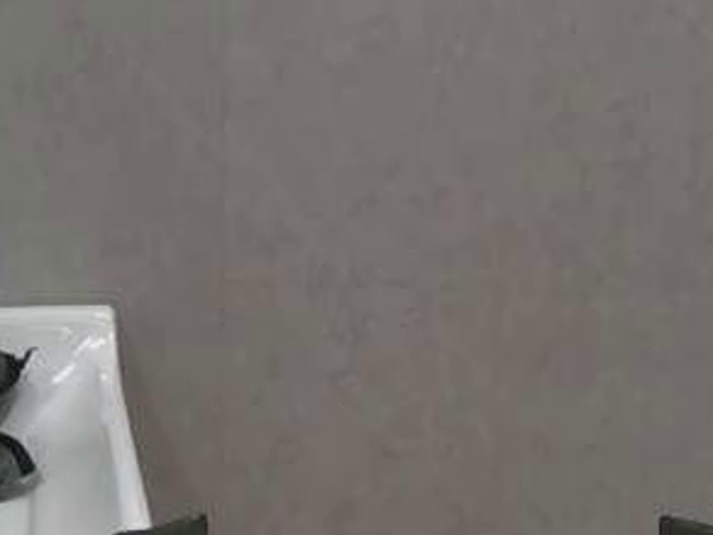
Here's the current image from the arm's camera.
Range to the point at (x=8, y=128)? 640 mm
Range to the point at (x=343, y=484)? 758 mm
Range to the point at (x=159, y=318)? 692 mm
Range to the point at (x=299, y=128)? 691 mm
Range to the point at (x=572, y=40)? 735 mm
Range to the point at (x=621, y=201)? 774 mm
